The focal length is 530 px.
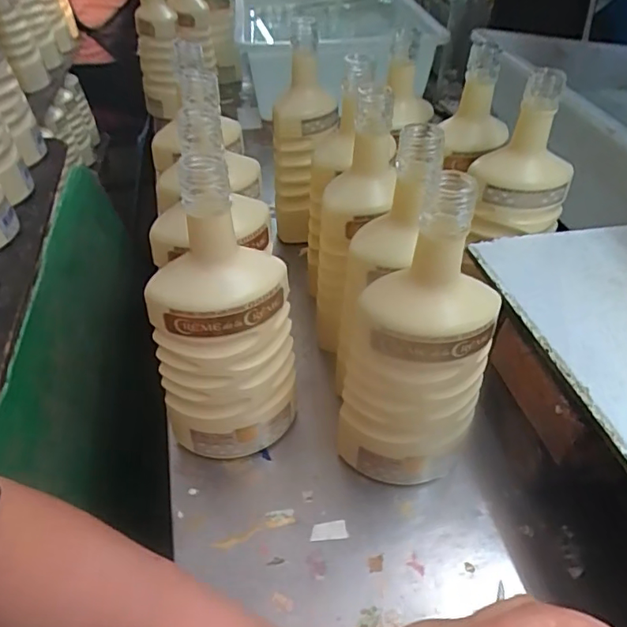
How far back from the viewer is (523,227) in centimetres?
50.6

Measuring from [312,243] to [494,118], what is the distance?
0.230 metres

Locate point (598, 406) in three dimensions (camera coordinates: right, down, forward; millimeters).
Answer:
(189, 62, 346)

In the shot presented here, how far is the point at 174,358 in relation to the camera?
38.8 centimetres

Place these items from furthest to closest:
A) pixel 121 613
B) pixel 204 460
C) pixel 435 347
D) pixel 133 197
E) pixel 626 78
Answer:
pixel 133 197 > pixel 626 78 > pixel 204 460 > pixel 435 347 > pixel 121 613

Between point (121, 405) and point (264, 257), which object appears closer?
point (264, 257)

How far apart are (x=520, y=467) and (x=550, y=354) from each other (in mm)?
117

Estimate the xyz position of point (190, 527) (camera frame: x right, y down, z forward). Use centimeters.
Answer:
(-9.6, 16.8, 41.3)

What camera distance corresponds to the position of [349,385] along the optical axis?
405 mm

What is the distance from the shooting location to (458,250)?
32.8 centimetres

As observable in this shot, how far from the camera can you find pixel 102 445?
610 mm

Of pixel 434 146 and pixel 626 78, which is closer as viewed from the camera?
pixel 434 146

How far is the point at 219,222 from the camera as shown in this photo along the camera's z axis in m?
0.335

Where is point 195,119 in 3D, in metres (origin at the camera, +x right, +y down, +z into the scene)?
(-0.083, -0.136, 0.372)

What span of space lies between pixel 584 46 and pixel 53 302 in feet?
2.683

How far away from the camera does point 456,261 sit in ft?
1.095

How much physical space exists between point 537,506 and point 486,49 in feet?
1.363

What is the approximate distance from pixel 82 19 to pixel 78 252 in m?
0.577

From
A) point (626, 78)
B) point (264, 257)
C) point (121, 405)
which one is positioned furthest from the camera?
point (626, 78)

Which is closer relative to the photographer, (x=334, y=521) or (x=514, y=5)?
(x=334, y=521)

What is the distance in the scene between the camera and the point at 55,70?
0.999 m

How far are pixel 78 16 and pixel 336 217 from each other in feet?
2.979

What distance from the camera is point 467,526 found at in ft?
1.362
